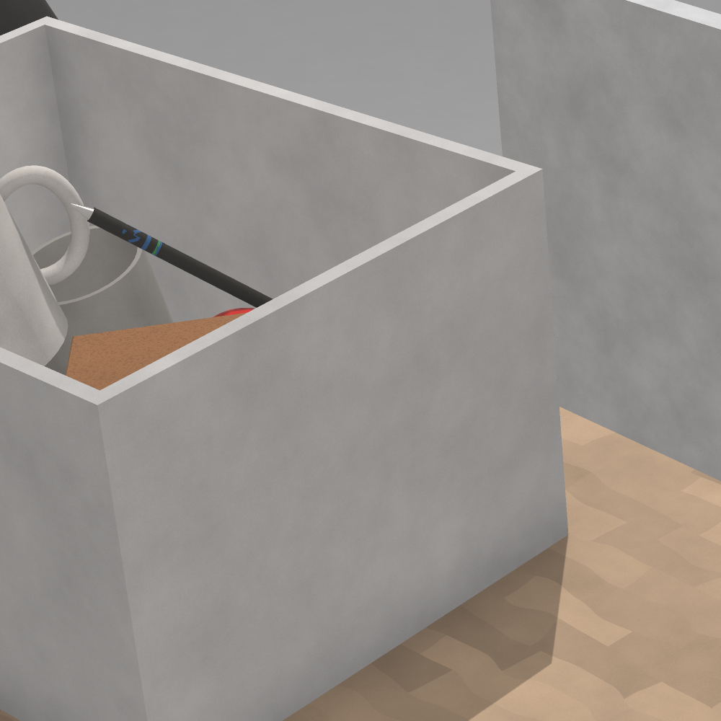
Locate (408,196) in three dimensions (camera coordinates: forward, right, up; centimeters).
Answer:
(152.3, 2.6, 8.8)

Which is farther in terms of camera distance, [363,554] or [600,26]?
[600,26]

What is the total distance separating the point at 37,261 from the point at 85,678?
0.306m

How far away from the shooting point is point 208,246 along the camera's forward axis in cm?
167.3

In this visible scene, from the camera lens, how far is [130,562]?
131.8 cm

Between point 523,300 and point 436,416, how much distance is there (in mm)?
79

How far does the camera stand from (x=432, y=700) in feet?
4.691

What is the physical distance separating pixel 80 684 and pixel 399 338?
0.759 ft

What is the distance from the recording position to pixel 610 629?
1471 mm

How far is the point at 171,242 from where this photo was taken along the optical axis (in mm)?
1698

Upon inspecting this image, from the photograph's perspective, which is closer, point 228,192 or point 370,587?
point 370,587

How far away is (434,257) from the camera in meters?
1.411

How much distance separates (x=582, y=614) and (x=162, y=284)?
379mm

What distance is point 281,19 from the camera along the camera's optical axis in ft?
15.496

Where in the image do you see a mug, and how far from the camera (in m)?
[22, 278], 1.480 m

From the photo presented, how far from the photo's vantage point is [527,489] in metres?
1.518

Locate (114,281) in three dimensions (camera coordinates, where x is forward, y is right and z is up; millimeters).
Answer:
(1547, -134, 43)

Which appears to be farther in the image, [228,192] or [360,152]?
[228,192]
